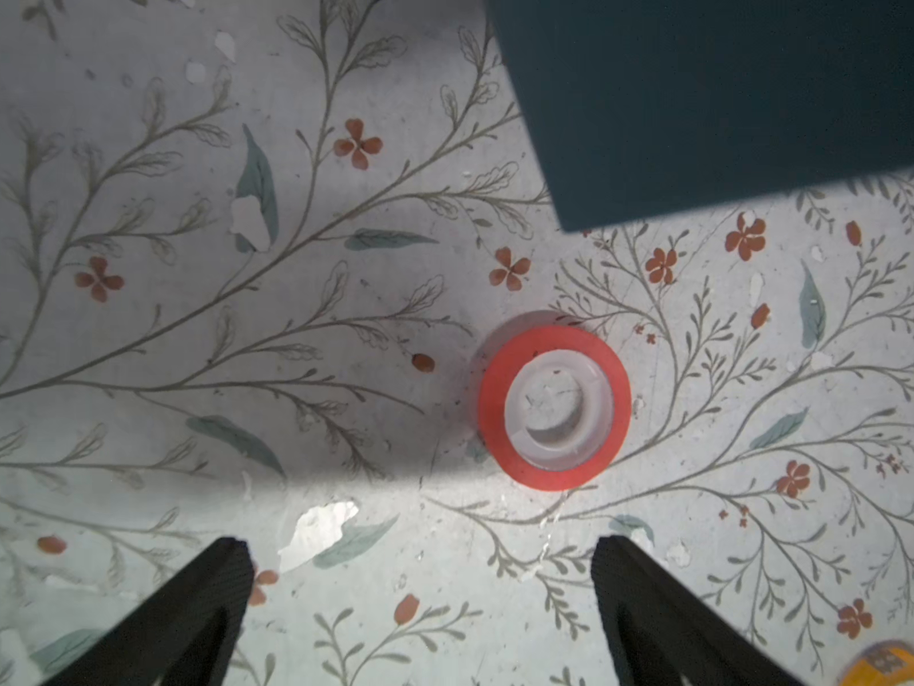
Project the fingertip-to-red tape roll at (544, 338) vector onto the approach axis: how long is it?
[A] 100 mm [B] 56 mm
B
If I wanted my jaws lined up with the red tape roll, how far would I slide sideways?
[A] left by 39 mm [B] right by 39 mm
B
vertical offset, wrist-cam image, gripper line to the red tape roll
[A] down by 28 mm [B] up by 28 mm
B
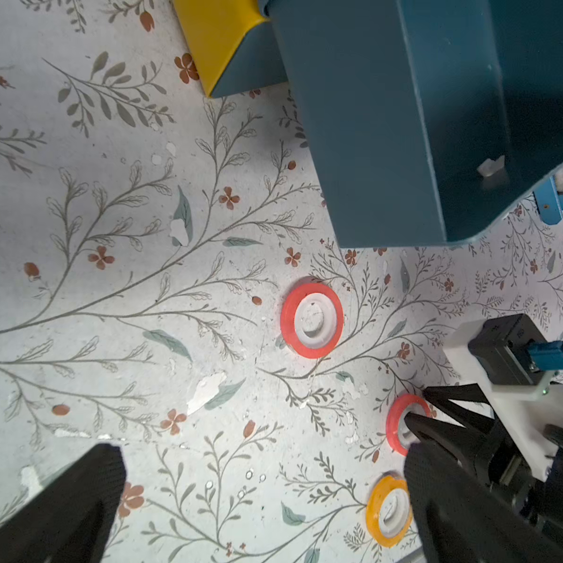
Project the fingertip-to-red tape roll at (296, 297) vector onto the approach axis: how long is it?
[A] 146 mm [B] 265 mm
A
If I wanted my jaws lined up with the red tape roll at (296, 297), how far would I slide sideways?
right by 18 mm
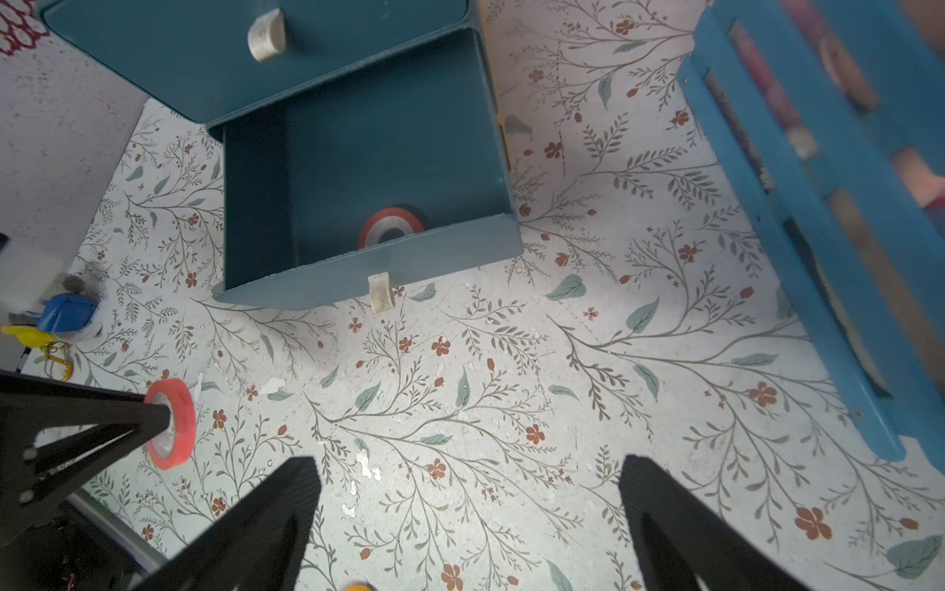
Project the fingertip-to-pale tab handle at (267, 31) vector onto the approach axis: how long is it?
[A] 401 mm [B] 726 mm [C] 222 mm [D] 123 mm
D
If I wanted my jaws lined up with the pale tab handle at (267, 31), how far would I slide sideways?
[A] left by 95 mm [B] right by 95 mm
A
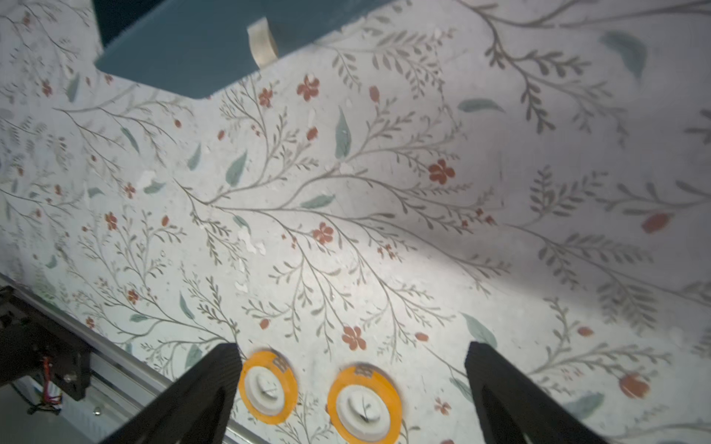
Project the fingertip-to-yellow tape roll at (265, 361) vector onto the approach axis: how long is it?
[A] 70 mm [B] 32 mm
A
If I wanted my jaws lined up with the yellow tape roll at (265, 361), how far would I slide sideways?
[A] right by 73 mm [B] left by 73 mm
B
